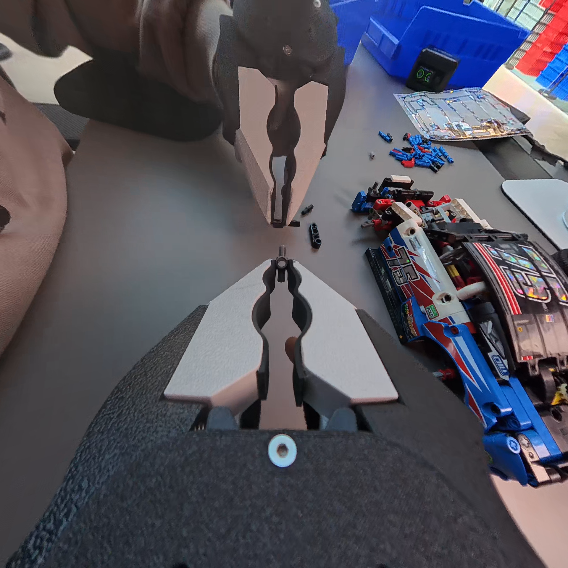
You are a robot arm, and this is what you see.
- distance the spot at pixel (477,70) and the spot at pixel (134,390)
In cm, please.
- Roughly 83.8 centimetres
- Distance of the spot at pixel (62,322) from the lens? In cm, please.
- Roughly 16.3 centimetres
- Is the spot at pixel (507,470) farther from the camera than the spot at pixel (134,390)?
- Yes
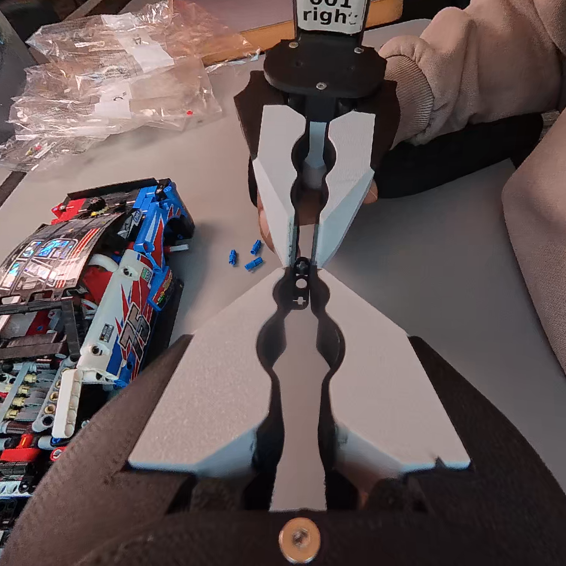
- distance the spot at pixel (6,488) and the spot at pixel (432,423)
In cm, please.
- Roughly 24.9 centimetres
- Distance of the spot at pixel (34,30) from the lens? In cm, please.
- Roughly 83.9 centimetres
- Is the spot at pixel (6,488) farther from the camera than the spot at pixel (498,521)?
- Yes
